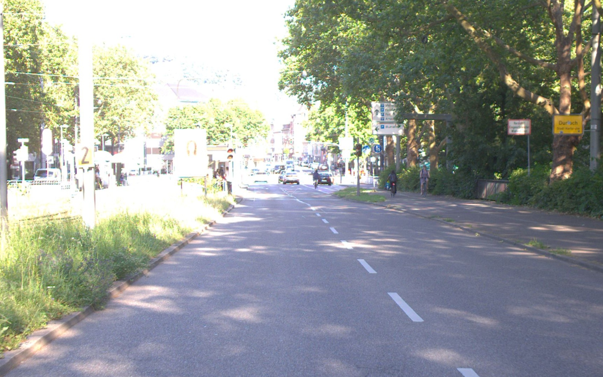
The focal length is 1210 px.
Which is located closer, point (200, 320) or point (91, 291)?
point (200, 320)

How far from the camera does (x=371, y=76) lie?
59.8 metres

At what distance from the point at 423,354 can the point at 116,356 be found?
2.55 metres

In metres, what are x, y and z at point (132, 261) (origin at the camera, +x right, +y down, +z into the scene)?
(-2.22, 0.96, 15.91)

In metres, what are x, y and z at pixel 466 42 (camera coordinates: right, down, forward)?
(6.81, -5.96, 50.01)

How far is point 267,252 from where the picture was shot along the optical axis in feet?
74.7

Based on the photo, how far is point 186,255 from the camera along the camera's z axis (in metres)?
21.7

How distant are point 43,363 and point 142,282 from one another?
271 inches

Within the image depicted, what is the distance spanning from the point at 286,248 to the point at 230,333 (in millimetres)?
12472

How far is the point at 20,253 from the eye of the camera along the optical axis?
1300 cm

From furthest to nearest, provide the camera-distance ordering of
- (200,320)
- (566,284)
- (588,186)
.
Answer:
(588,186) > (566,284) > (200,320)

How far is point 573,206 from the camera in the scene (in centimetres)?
4078

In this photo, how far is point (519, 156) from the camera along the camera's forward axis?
187ft

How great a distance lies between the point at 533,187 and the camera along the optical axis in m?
48.2

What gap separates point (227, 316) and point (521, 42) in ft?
134

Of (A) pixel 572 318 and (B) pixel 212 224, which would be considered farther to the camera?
(B) pixel 212 224

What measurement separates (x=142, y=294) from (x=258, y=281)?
230cm

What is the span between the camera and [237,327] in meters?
11.8

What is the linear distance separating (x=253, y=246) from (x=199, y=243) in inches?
55.0

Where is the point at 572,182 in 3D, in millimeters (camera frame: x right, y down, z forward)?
(8887, -196, 39784)

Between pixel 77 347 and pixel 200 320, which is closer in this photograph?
pixel 77 347

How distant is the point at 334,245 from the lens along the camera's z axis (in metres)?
25.0

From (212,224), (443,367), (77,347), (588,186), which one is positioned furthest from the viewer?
(588,186)
